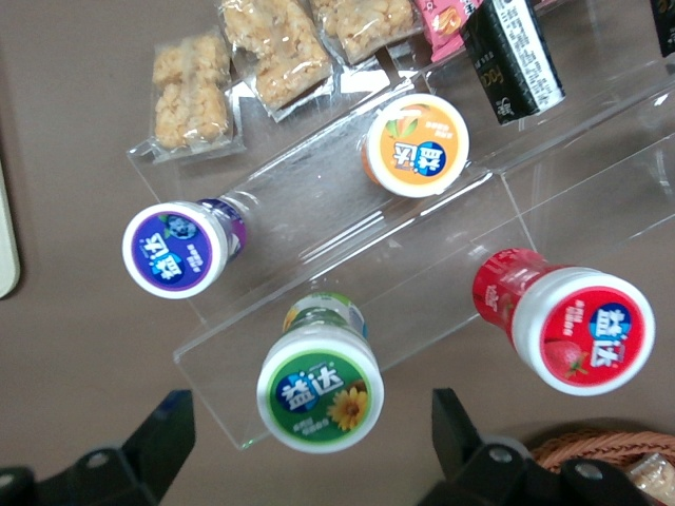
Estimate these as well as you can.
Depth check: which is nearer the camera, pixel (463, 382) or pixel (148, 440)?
Pixel (148, 440).

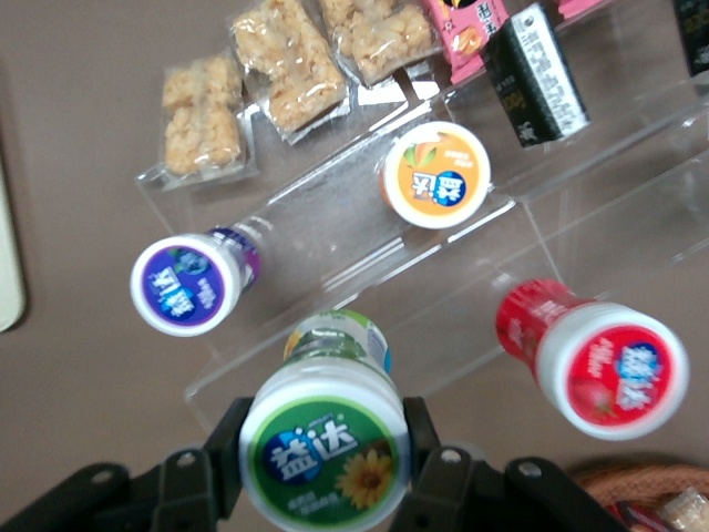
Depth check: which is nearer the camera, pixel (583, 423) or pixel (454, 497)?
Pixel (454, 497).

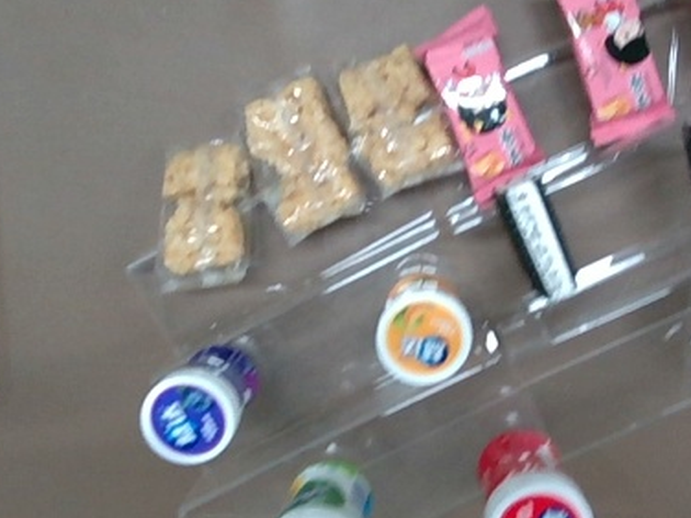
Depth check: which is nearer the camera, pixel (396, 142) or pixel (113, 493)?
Pixel (396, 142).

